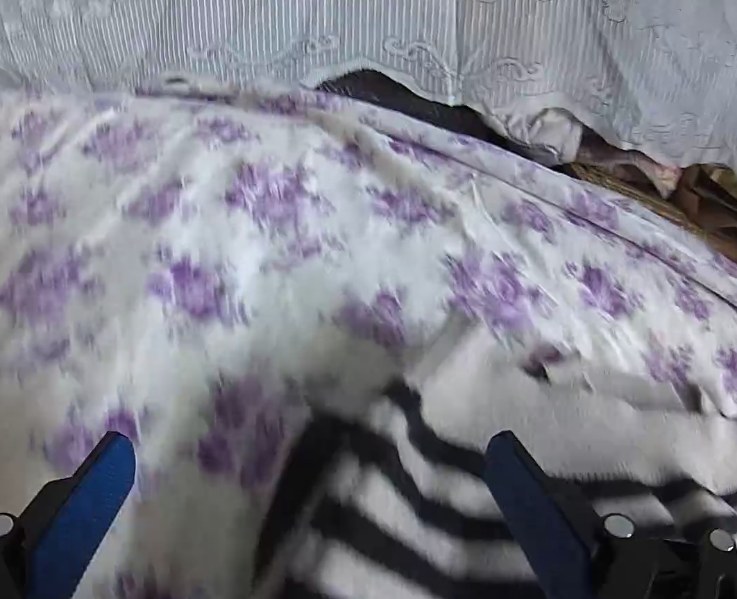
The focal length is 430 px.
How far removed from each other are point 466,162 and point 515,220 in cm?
7.0

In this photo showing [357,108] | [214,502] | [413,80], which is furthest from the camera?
[413,80]

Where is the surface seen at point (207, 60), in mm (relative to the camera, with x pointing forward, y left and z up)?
(422, 180, 286)

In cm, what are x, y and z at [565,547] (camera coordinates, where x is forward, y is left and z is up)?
(7.0, -4.2, -4.9)

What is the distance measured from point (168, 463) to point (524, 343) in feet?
0.670

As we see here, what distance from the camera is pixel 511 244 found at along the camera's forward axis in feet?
0.956

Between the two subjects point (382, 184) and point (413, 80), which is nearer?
point (382, 184)

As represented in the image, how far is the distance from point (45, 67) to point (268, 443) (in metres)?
0.616

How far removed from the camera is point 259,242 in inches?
9.94

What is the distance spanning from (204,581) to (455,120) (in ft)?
1.535

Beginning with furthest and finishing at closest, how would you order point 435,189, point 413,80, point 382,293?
point 413,80 > point 435,189 > point 382,293

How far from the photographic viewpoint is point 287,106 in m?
0.382

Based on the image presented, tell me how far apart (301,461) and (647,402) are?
0.218 m

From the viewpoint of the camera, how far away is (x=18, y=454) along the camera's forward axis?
0.122 meters

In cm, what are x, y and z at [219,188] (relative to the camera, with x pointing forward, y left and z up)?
(27.0, 9.9, 7.6)

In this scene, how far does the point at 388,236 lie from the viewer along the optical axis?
28.2 centimetres

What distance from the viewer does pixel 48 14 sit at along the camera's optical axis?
1.166ft

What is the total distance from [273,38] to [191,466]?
1.456 ft

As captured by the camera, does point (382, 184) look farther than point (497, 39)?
No

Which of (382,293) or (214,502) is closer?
(214,502)

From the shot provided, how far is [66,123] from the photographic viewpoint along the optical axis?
0.314 m

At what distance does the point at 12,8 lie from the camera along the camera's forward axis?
33.4 cm

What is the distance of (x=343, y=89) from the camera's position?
44.0cm
